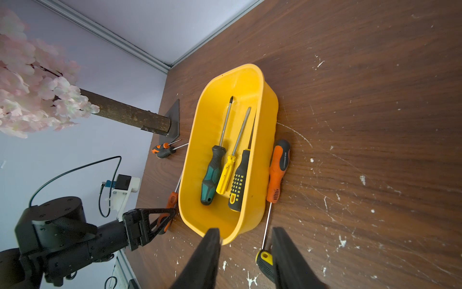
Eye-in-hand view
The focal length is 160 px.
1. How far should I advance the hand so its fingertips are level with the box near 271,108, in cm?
18.2 centimeters.
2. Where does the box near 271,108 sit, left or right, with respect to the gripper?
Right.
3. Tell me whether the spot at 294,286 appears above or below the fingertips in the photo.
Below.
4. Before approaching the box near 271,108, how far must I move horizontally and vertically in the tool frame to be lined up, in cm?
4.8 centimeters right, 2.5 centimeters up.
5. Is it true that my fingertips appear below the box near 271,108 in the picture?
Yes.
